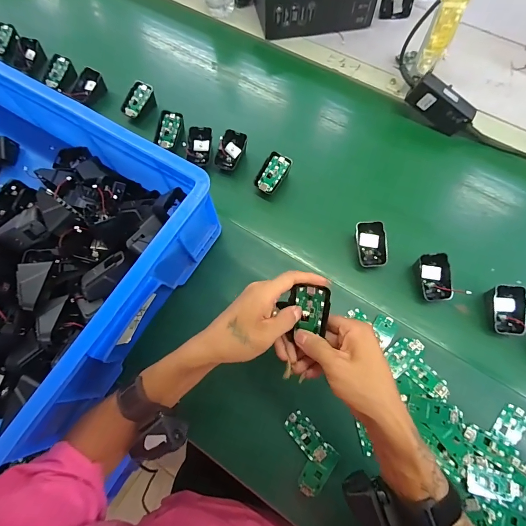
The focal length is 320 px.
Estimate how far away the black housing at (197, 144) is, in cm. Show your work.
Edges: (203, 126), (201, 167)
Actual span: about 7.2 cm
Span in pixels = sqrt((203 - 201)^2 + (167 - 126)^2) = 41 px
Distance from the camera = focal length * actual span / span in pixels = 320 * 7.2 / 41 = 56.2 cm
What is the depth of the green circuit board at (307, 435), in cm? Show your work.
Edges: (288, 415), (325, 458)
Actual span: about 7.6 cm
Span in pixels = sqrt((325 - 288)^2 + (458 - 415)^2) = 57 px
Distance from the camera = focal length * actual span / span in pixels = 320 * 7.6 / 57 = 42.7 cm
